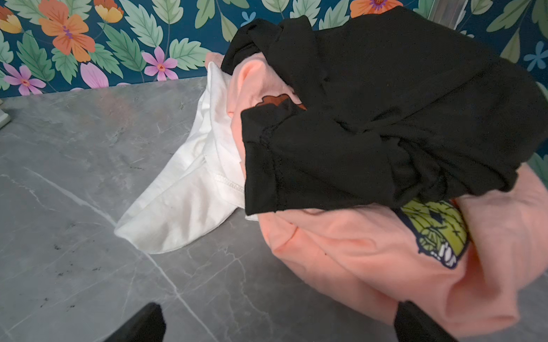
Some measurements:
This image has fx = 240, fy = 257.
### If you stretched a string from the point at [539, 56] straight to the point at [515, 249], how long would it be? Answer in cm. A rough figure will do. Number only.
28

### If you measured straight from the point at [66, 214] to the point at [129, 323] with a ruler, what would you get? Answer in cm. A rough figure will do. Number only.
22

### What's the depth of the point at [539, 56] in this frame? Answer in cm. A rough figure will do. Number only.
26

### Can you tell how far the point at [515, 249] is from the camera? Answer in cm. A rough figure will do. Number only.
12

